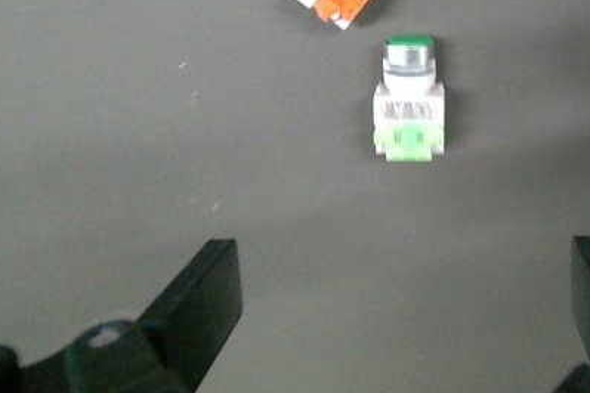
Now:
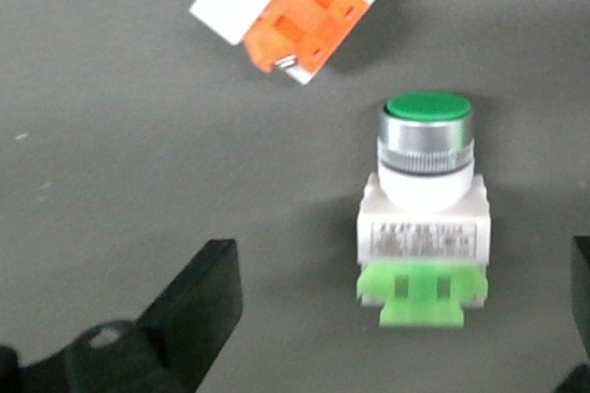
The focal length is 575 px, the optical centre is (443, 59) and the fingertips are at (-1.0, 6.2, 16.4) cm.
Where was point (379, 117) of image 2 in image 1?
[383, 47]
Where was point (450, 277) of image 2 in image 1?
[423, 131]
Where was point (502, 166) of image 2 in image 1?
[451, 77]
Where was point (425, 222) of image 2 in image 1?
[409, 101]
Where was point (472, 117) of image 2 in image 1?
[434, 46]
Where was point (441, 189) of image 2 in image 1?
[418, 83]
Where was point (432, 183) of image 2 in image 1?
[413, 80]
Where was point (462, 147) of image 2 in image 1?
[428, 60]
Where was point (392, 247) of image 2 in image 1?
[392, 115]
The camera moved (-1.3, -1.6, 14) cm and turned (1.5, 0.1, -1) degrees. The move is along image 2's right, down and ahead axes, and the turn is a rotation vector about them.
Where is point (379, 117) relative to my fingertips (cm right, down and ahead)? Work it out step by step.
In image 1: (383, 47)
Lens distortion: small
Corrected for the turn = (383, 47) rotated by (-1.5, -0.1, 1) degrees = (382, 61)
Parallax in y = 61 - 117 = -56 px
Pixels from centre = 61 - 59 = 2 px
Depth = (focal length * move down - pixels from centre * move ahead) / parallax = (575 * (-1.6) - 2 * 14) / (-56) = (-920 - 28) / (-56) = -948 / (-56) = 16.9 cm
Right of the camera = (x - centre x) * depth / focal length = (379 - 443) * 16.9 / 575 = -1.9 cm
Down from the camera = (y - centre y) * depth / focal length = (117 - 59) * 16.9 / 575 = 1.7 cm
Offset = (right, down, depth) - fingertips = (-1.9, 1.7, 16.9) - (-1.0, 6.2, 16.4) = (-0.9, -4.5, 0.5) cm
Is that point where the fingertips would close? no
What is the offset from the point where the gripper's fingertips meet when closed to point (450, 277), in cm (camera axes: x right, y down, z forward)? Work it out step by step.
In image 1: (423, 131)
Lens distortion: small
Corrected for the turn = (423, 131) rotated by (-1.5, -0.1, 1) degrees = (421, 146)
Parallax in y = 146 - 277 = -131 px
Pixels from centre = 146 - 59 = 87 px
Depth = (focal length * move down - pixels from centre * move ahead) / parallax = (575 * (-1.6) - 87 * 14) / (-131) = (-920 - 1218) / (-131) = -2138 / (-131) = 16.3 cm
Right of the camera = (x - centre x) * depth / focal length = (450 - 443) * 16.3 / 575 = 0.2 cm
Down from the camera = (y - centre y) * depth / focal length = (277 - 59) * 16.3 / 575 = 6.2 cm
Offset = (right, down, depth) - fingertips = (0.2, 6.2, 16.3) - (-1.0, 6.2, 16.4) = (1.2, 0.0, -0.1) cm
Is that point where the fingertips would close? yes
